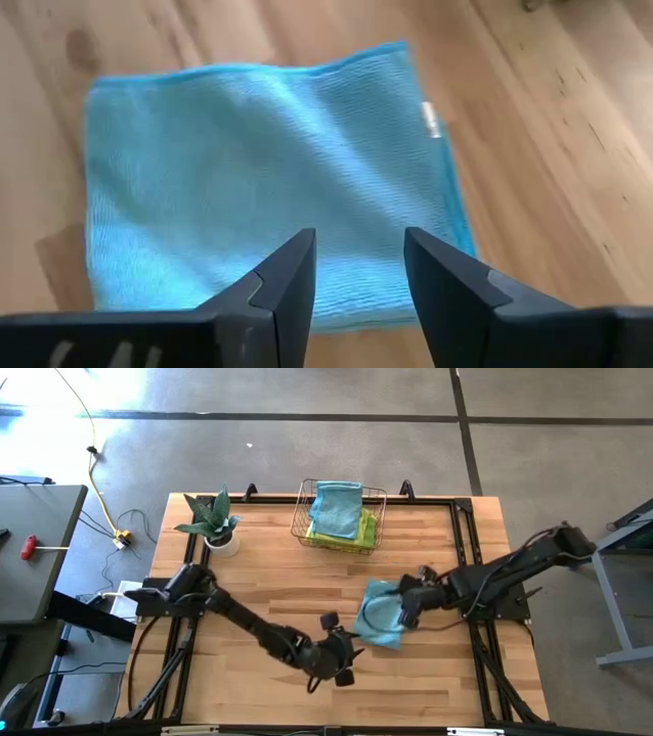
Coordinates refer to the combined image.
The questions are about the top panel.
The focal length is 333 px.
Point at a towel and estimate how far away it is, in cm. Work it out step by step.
Location: (266, 174)
Endpoints: (87, 221), (455, 177)
Size in pixels = √((455 − 87)² + (221 − 177)²) = 371 px
Physical size ≈ 21.9 cm
Depth = focal length × physical size ÷ size in pixels = 333 × 21.9 ÷ 371 = 19.7 cm
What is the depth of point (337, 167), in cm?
20.0
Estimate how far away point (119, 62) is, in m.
0.211
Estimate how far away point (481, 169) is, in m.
0.202
